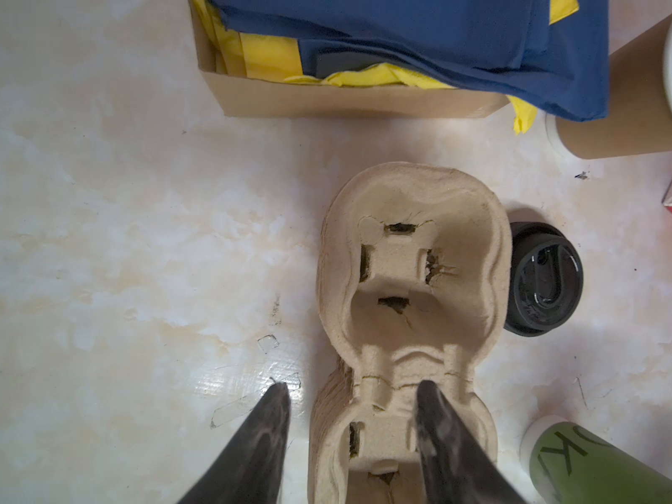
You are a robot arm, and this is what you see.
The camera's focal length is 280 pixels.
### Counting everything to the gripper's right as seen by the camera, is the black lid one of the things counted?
yes

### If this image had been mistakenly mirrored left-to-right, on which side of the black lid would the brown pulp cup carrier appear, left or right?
right

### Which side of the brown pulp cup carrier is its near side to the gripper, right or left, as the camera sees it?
left

